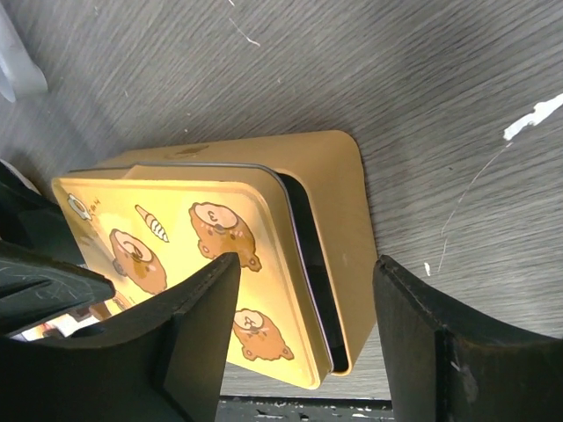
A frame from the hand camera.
Query: Is the gold tin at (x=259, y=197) located at the right of the gripper, in this picture? Write 1 for yes and 0 for no.
Result: 0
Query: If the hand keeps moving straight where it points, how far until the fingertips are level with the gold tin in inches?
Result: Roughly 0.5 in.
Query: Estimate how much forward motion is left before the fingertips draw level with the bear-print lid. [inches]
Result: Roughly 1.3 in.
Query: Please say if the bear-print lid is on the left or right of the tool.
Result: Left.
